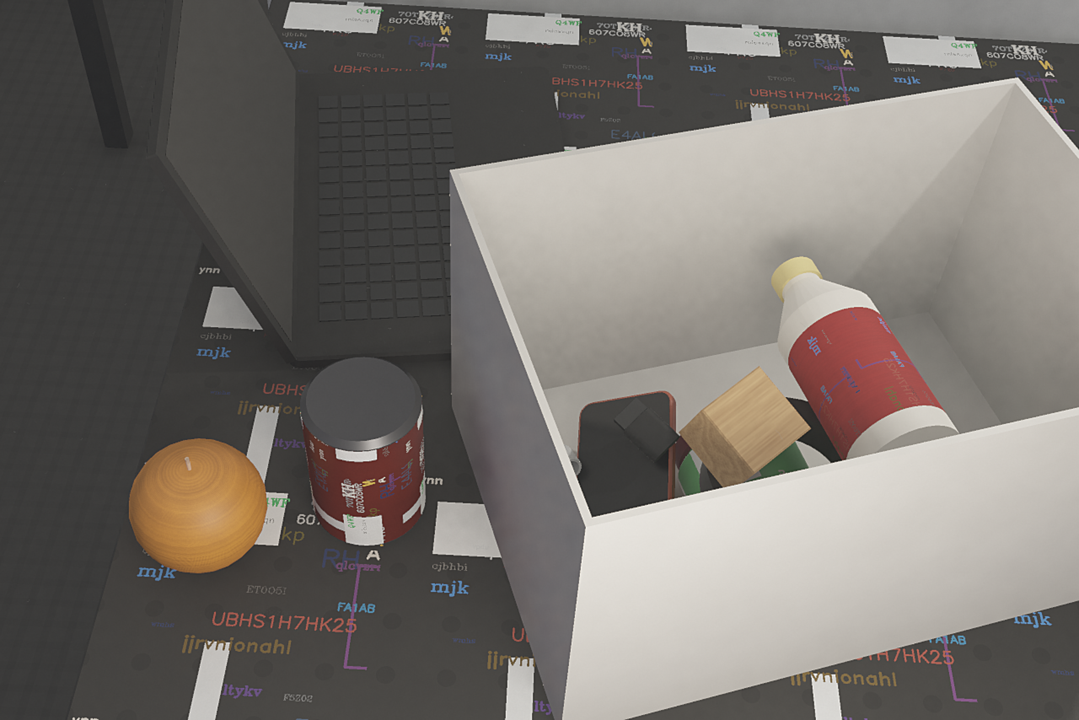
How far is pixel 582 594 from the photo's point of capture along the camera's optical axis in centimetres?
68.1

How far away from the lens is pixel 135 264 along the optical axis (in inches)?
91.05

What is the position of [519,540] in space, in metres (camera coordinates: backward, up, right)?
(-0.805, -0.108, -0.012)

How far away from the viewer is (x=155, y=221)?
7.821 feet

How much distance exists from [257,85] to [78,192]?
59.19 inches

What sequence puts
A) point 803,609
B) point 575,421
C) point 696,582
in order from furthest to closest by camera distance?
1. point 575,421
2. point 803,609
3. point 696,582

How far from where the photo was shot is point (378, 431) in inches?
31.67

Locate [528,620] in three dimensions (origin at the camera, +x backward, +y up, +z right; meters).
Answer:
(-0.829, -0.160, -0.007)

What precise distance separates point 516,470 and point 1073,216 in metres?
0.39

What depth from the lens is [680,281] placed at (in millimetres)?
925

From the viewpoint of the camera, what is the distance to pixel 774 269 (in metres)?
0.94

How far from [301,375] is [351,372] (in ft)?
0.49

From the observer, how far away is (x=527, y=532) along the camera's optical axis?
77.7cm

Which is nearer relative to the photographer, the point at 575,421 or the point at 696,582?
the point at 696,582

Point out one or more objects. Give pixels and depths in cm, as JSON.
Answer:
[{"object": "block", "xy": [743, 429], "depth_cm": 75.8}, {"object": "can", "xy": [364, 449], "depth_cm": 80.0}]

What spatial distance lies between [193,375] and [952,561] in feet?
1.75

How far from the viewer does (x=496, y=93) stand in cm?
117.7

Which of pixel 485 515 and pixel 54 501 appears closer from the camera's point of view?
pixel 485 515
